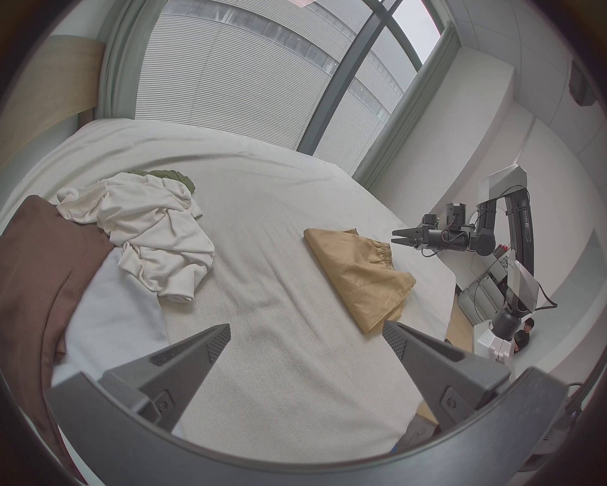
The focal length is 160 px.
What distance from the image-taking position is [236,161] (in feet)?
1.78

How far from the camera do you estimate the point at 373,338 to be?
26.1 centimetres

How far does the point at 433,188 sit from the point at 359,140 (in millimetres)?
988

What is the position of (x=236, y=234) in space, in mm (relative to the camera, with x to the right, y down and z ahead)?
(-129, -18, 302)

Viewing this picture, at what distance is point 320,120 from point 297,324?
1.50 metres

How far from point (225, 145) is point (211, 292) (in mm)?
710

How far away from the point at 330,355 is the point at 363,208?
2.364 ft

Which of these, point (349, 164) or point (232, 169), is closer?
point (232, 169)

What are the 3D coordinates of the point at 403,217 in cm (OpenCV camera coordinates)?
(121.0, -31.1, 175.5)

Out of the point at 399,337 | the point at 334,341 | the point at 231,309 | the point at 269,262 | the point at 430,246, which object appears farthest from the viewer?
the point at 430,246

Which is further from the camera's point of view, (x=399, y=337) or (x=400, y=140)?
(x=400, y=140)

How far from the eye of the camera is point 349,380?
7.44 inches

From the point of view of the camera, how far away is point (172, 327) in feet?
0.48

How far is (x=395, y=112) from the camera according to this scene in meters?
1.28

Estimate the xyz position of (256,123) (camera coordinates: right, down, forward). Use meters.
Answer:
(-0.345, -0.900, 1.031)

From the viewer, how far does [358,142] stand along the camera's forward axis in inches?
59.45

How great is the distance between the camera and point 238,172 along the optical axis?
0.48m

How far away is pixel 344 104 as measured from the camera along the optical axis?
112.7 cm

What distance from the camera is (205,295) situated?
0.647ft

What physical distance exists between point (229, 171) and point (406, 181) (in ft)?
6.41

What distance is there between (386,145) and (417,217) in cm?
89.7

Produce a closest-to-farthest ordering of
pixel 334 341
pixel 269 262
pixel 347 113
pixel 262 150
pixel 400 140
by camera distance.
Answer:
pixel 334 341 → pixel 269 262 → pixel 262 150 → pixel 347 113 → pixel 400 140
